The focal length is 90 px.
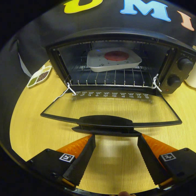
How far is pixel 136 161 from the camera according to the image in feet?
0.439

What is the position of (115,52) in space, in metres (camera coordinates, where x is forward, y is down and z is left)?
(0.290, -0.199, -0.055)

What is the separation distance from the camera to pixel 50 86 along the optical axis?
1.100 ft

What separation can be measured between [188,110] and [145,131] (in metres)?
0.181

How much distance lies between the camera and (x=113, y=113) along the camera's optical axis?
0.219 metres

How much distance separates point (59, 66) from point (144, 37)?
19.9cm

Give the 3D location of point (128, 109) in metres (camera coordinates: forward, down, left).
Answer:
(0.218, 0.034, -0.079)

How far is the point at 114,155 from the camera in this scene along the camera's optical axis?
0.507 feet

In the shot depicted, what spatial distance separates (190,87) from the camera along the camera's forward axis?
223 mm

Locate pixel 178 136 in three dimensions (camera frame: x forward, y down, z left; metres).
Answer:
(0.138, 0.117, -0.201)

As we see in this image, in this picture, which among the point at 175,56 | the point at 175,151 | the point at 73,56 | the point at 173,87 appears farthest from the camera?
the point at 73,56

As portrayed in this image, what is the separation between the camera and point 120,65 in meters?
0.220

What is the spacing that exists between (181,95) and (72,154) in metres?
0.359

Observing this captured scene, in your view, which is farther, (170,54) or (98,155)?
(98,155)

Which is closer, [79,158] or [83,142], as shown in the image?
[79,158]

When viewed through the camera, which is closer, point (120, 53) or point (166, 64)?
point (166, 64)

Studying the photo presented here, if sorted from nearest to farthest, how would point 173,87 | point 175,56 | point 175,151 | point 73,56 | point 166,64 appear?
point 175,151 → point 175,56 → point 166,64 → point 173,87 → point 73,56

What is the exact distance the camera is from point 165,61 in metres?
0.144

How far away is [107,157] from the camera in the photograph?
0.156 metres

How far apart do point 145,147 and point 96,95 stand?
0.166 metres

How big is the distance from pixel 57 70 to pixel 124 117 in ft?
0.712

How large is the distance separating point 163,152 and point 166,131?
0.139 meters

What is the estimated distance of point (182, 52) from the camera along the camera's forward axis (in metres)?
0.095
